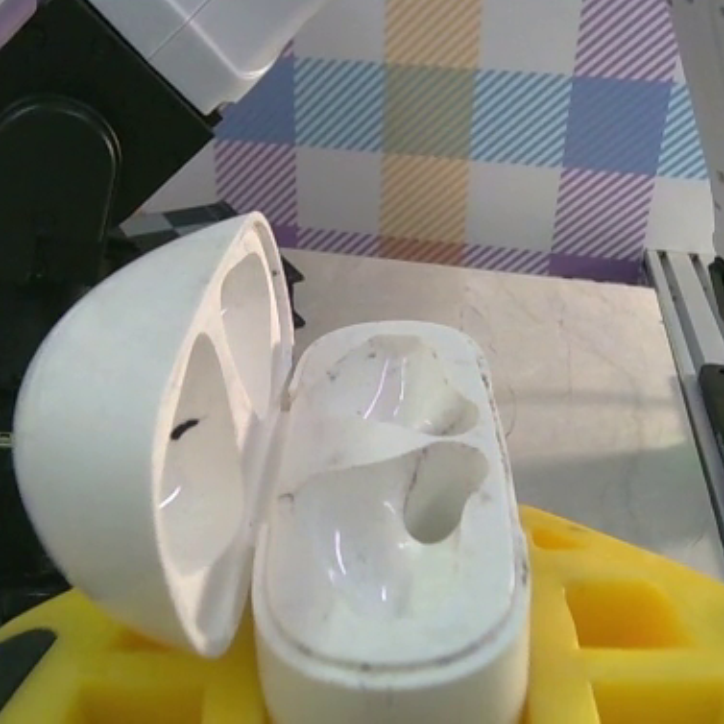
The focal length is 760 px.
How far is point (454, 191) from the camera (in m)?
0.749
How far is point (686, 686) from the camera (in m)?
0.061
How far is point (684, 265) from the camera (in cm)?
70.5
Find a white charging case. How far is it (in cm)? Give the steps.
Location: (200, 473)
Edge pixels: (47, 340), (526, 620)
Apparent size = sqrt((526 - 47)**2 + (620 - 340)**2) = 555 px
True size ~ 4.8 cm
Depth = focal length * true size / apparent size = 760 * 4.8 / 555 = 6.6 cm
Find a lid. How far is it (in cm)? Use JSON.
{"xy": [154, 386], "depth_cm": 6.3}
